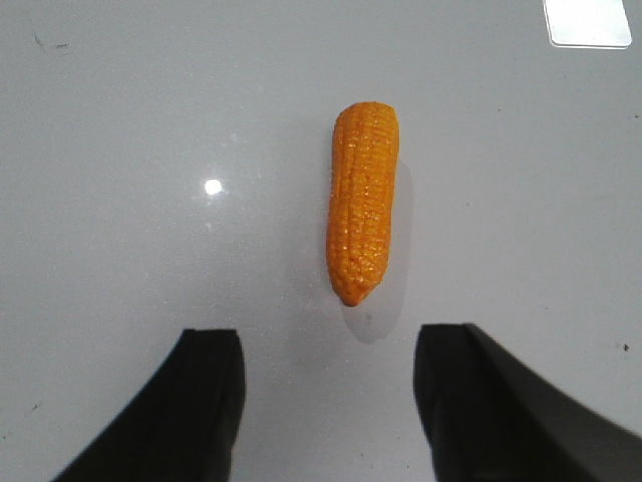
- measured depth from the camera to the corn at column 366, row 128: 12 inches
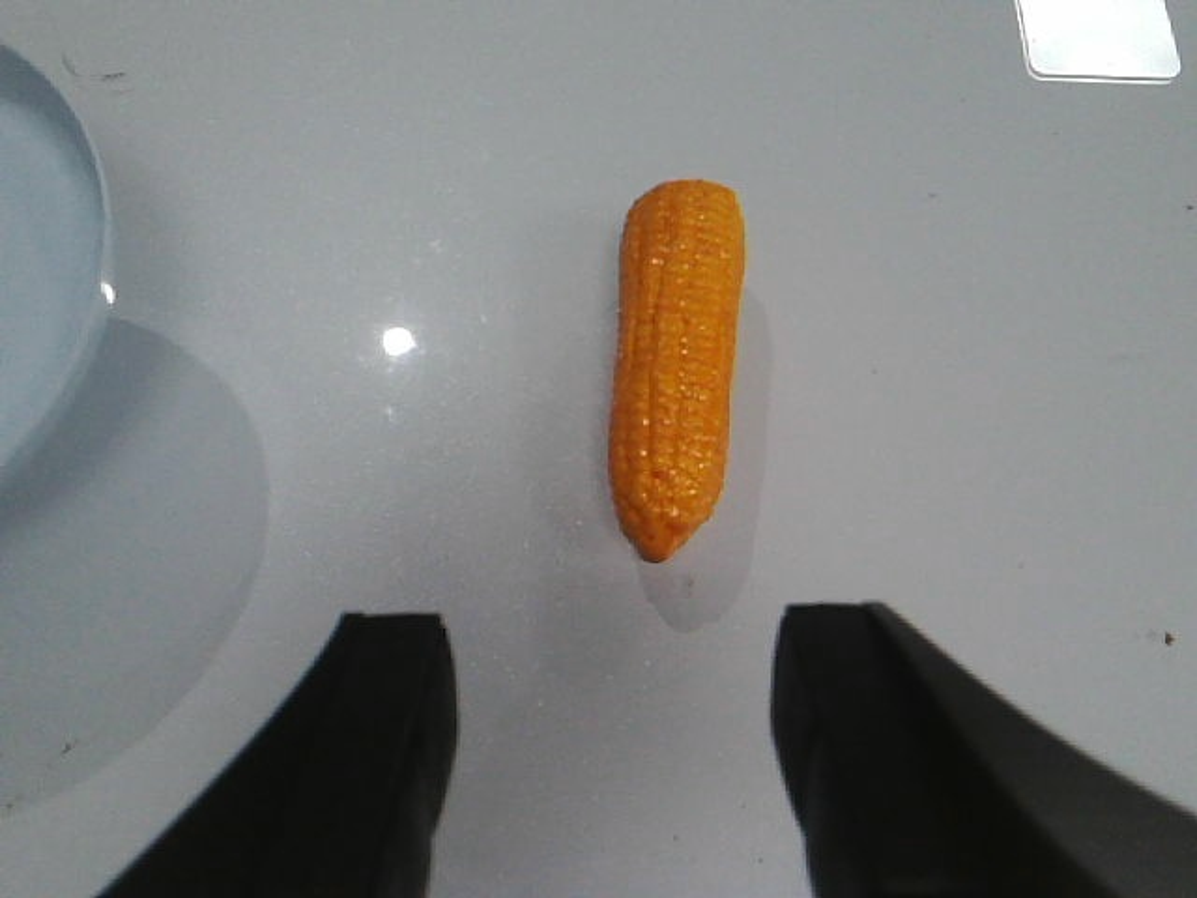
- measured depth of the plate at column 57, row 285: 14 inches
